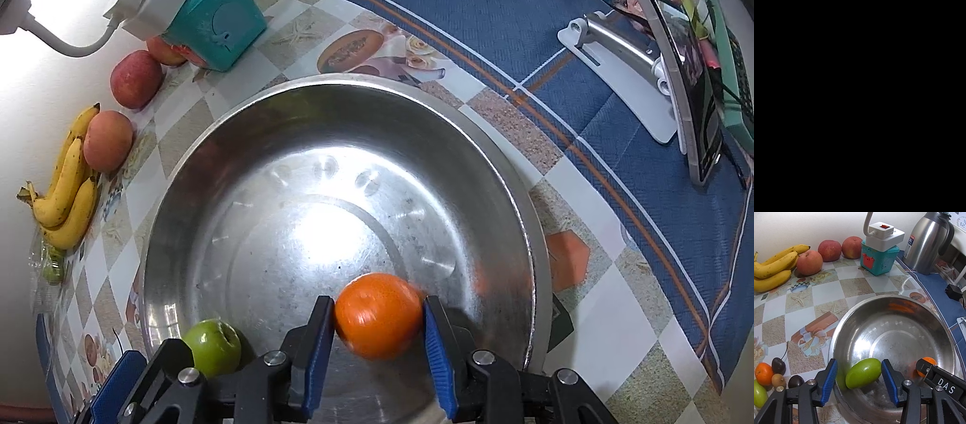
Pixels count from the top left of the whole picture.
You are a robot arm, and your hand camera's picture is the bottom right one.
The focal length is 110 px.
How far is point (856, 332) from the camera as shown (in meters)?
0.187

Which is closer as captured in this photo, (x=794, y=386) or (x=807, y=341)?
(x=794, y=386)

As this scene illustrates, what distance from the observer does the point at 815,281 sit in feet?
0.824

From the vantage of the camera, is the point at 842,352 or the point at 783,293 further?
the point at 783,293

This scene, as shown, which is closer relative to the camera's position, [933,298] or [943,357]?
[943,357]

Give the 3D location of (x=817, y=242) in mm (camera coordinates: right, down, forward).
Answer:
(-142, -267, 300)

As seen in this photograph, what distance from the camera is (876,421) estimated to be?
10.0cm

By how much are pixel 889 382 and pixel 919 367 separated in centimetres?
10.0

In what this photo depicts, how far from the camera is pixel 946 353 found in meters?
0.168

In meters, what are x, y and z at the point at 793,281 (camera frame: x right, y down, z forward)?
(-0.181, -0.106, 0.252)

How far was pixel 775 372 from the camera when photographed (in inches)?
4.96

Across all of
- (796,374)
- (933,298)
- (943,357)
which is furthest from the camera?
(933,298)

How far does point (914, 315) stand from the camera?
8.40 inches

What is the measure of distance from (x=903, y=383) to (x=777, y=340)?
217 millimetres

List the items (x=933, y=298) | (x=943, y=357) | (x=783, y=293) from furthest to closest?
(x=933, y=298), (x=783, y=293), (x=943, y=357)

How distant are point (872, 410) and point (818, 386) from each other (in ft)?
0.373

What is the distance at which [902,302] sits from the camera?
0.209 meters

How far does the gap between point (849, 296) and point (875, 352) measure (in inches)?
5.00

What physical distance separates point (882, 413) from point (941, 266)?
60.4 cm

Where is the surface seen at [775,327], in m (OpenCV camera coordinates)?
(-0.172, 0.013, 0.179)

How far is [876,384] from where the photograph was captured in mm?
150

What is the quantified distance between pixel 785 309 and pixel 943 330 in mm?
339

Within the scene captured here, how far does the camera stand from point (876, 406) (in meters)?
0.130
